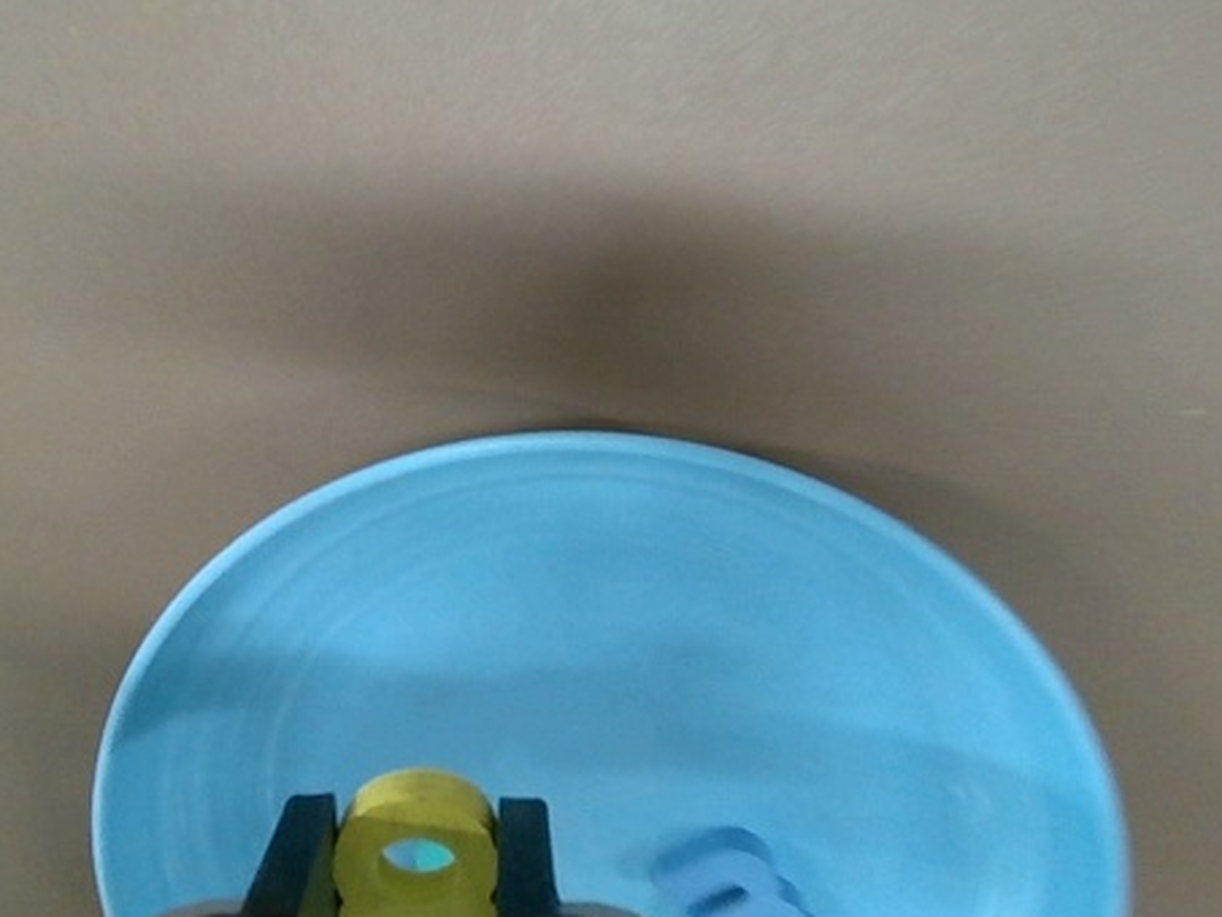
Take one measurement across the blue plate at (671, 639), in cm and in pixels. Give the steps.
True size ≈ 17.9 cm
Edge pixels: (135, 654), (1120, 814)
Apparent size = sqrt((1120 - 135)^2 + (814 - 654)^2) = 998 px
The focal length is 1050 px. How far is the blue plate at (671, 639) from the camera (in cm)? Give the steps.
Depth = focal length * true size / apparent size = 1050 * 17.9 / 998 = 18.8 cm
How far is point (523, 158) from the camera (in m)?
0.187
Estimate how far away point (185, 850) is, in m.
0.222
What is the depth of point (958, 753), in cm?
20.0
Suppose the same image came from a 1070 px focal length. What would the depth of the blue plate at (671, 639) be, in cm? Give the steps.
Depth = focal length * true size / apparent size = 1070 * 17.9 / 998 = 19.2 cm
